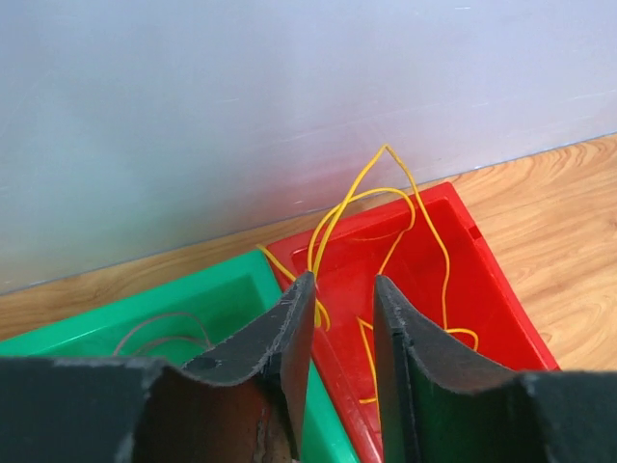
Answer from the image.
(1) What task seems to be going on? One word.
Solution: Sorting
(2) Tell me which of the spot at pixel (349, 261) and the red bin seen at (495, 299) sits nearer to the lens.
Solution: red bin seen at (495, 299)
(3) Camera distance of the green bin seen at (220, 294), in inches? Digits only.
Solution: 8.0
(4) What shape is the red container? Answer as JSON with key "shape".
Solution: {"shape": "rectangular"}
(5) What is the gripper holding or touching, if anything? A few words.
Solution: Possibly a thin yellow strand
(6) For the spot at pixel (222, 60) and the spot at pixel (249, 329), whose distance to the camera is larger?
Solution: spot at pixel (222, 60)
